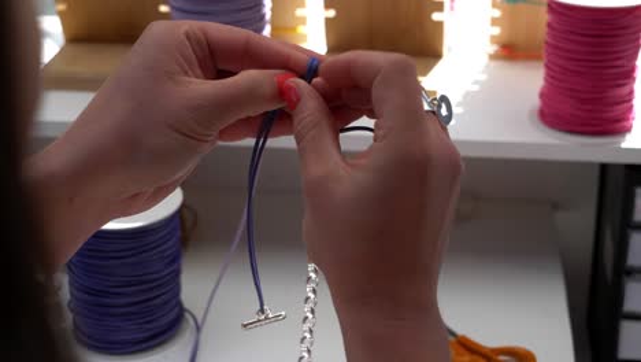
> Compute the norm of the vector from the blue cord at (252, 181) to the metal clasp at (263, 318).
Close to 6.6 centimeters.
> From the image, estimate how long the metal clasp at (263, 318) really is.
Around 2.1 centimeters long.
